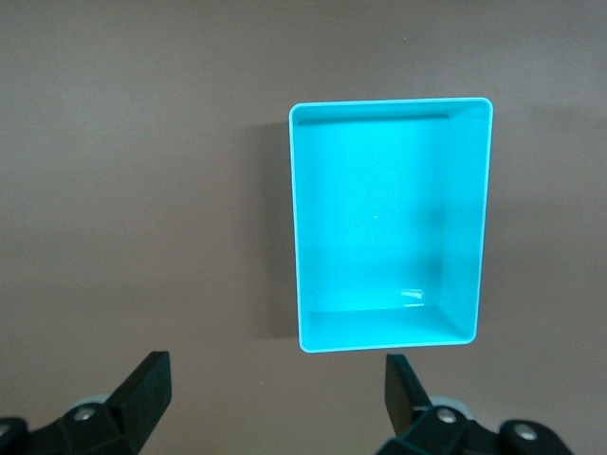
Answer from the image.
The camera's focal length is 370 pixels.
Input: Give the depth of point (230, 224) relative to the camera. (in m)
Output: 0.543 m.
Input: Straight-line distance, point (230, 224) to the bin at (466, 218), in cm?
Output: 32.9 cm.
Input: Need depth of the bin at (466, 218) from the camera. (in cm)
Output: 48.7 cm.
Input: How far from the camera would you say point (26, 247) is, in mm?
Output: 541 mm.
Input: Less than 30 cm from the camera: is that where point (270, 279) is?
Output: No.
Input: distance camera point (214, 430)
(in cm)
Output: 61.9 cm.
